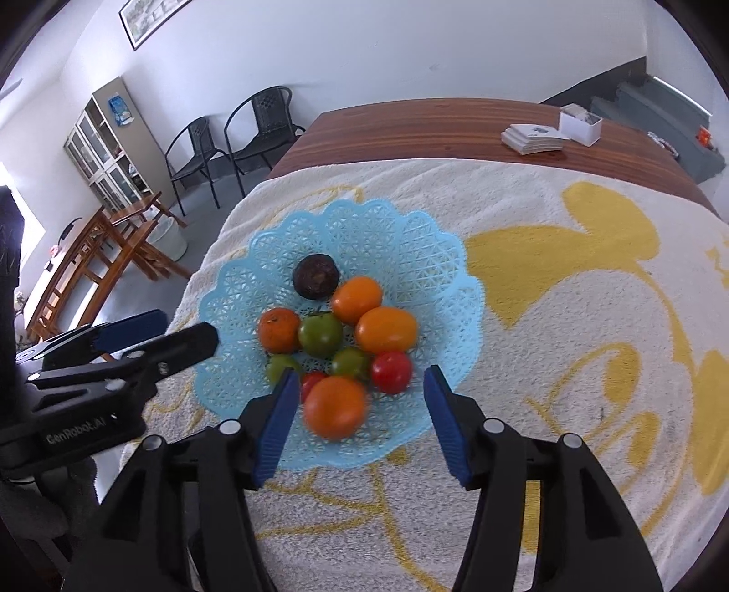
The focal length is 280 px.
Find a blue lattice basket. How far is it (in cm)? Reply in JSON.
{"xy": [410, 246], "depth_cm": 22.4}
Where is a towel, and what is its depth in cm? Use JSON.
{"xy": [569, 364], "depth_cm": 16.7}
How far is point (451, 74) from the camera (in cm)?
126.0
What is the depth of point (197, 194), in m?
2.42
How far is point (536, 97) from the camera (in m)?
1.18
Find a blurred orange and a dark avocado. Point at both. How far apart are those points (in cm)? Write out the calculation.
Blurred orange: pixel (336, 406), depth ≈ 14.8 cm
Dark avocado: pixel (316, 277), depth ≈ 23.5 cm
Difference across the image ≈ 8.2 cm
Depth difference = 23.5 - 14.8 = 8.7 cm
Distance = sqrt(difference across the image^2 + depth difference^2) = sqrt(8.2^2 + 8.7^2) = 12.0 cm
